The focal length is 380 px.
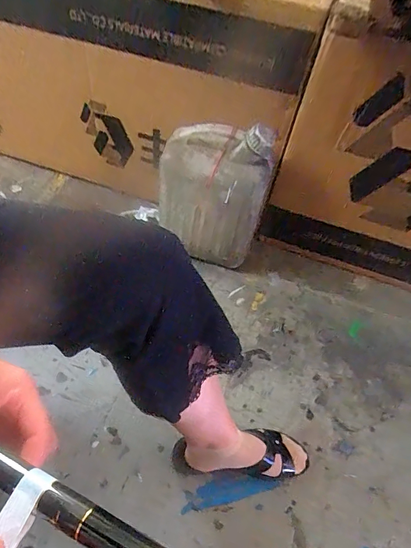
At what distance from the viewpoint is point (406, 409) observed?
75.3 centimetres

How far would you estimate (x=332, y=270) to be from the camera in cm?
97.4

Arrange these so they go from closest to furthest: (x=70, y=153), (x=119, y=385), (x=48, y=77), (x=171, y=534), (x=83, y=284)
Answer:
1. (x=83, y=284)
2. (x=171, y=534)
3. (x=119, y=385)
4. (x=48, y=77)
5. (x=70, y=153)

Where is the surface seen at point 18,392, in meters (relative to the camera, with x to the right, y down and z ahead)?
(-0.127, 0.080, 0.233)

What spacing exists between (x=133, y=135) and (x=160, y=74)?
0.471ft

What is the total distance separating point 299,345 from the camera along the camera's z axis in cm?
83.2

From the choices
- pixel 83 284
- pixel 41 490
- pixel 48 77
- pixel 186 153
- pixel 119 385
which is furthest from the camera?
pixel 48 77

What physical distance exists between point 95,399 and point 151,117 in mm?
576

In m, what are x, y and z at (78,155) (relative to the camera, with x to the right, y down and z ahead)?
(-0.319, -0.262, 1.003)

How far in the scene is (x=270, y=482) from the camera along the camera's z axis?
643 millimetres

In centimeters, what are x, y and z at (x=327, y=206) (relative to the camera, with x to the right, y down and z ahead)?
(24.1, -11.5, 90.8)

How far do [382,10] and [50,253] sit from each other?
0.532 meters

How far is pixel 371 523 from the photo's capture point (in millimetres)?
619

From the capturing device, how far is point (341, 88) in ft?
2.385

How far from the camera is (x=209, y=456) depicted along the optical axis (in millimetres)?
564

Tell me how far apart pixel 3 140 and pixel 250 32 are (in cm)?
65.2

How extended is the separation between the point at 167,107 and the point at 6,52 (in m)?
0.366

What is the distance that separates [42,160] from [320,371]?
0.853 m

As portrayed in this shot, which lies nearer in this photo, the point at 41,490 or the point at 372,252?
the point at 41,490

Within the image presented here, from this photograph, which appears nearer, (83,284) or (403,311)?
(83,284)

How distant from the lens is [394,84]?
0.696 m

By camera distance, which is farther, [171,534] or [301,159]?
[301,159]

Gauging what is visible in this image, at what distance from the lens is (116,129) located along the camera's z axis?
924mm
